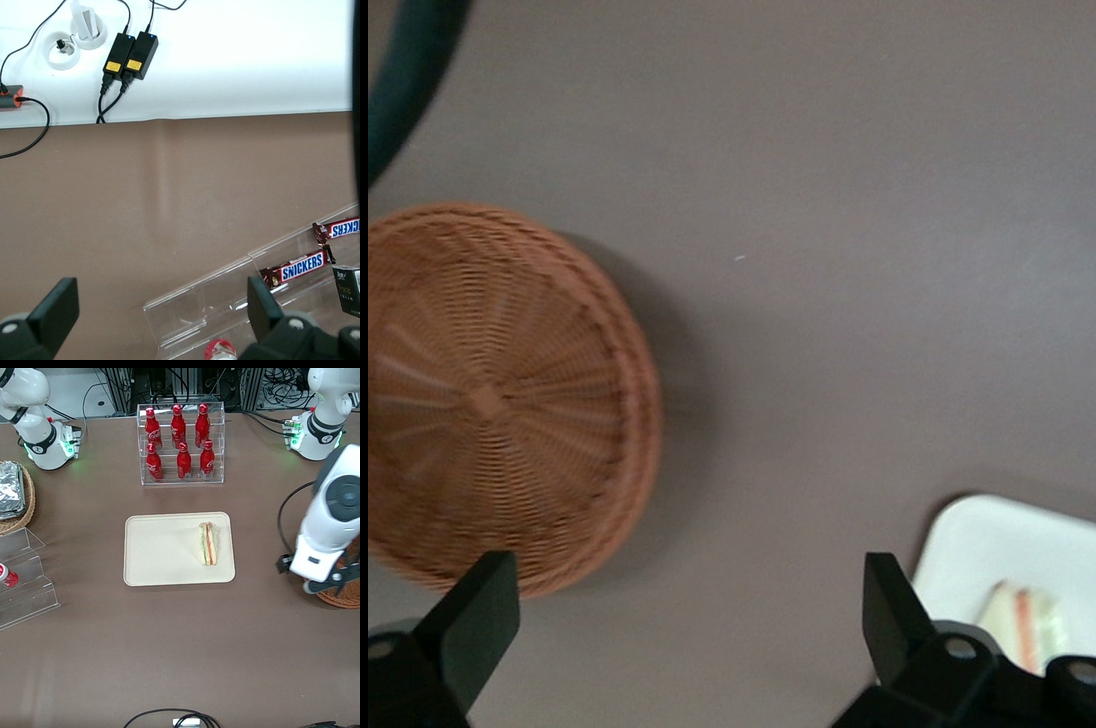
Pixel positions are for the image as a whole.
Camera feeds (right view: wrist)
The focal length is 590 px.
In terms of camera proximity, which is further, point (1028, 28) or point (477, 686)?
point (1028, 28)

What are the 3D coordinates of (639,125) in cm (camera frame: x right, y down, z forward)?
(-6.6, -17.3, 42.9)

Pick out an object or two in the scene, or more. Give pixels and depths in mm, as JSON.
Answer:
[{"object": "basket", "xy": [470, 393], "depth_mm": 465}]

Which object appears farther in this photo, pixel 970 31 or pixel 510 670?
pixel 510 670

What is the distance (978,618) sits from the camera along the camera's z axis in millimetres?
442

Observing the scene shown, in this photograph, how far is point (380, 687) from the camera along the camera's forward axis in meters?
0.094

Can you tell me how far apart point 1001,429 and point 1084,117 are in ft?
0.712

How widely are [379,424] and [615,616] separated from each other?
0.252 meters

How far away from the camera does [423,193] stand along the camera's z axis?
46.2cm

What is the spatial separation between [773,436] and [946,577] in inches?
6.66

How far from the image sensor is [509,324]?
450mm

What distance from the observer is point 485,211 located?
1.307 feet

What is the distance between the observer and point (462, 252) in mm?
443

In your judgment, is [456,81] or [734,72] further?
[456,81]

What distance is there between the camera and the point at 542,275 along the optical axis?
17.38 inches

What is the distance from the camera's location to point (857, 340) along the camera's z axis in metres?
0.428

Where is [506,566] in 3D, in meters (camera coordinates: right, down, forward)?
(-0.054, 0.049, 0.141)

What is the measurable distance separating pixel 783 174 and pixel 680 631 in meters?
0.371
